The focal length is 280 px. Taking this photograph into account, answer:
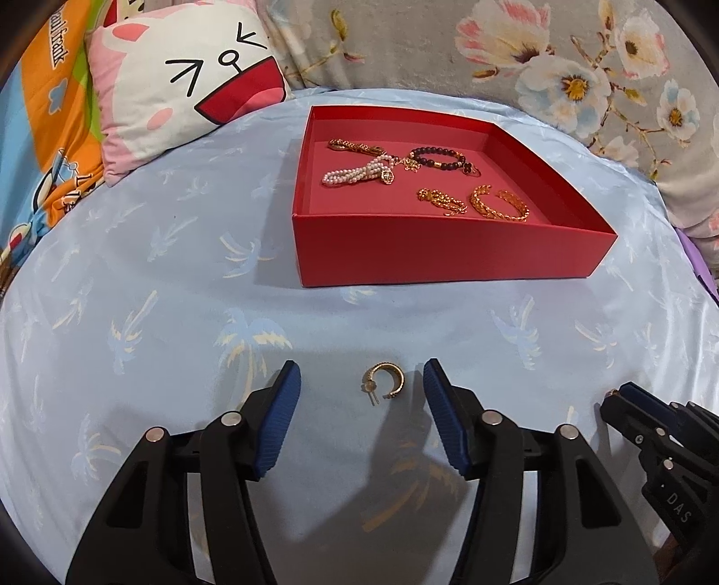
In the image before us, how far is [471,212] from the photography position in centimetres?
22.2

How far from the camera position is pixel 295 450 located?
0.338 feet

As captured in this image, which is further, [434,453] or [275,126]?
[275,126]

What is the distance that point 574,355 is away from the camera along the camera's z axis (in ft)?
0.449

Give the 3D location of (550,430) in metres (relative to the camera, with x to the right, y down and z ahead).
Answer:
(0.102, 0.073, 0.108)

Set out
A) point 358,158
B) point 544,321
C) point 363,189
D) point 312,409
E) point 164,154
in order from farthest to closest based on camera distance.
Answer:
point 164,154 → point 358,158 → point 363,189 → point 544,321 → point 312,409

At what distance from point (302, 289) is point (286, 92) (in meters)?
0.454

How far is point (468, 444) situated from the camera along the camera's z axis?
67 mm

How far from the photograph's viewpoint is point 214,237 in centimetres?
18.3

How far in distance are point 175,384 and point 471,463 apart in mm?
137

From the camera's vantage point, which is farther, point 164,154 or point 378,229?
point 164,154

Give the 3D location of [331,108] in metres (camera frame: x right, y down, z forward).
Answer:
(-0.033, -0.215, 0.272)

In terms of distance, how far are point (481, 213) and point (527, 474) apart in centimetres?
20.4

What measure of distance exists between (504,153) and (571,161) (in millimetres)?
198

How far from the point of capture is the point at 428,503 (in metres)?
0.090

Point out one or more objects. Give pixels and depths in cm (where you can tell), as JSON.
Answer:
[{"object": "floral blanket", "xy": [539, 59]}, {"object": "red tray", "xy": [450, 252], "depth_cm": 14.6}, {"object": "gold hoop earring", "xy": [384, 380]}, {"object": "pearl bracelet", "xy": [355, 173]}, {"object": "dark bead bracelet", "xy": [438, 160]}]

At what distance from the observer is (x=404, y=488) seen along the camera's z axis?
9.5 cm

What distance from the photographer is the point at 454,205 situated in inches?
8.89
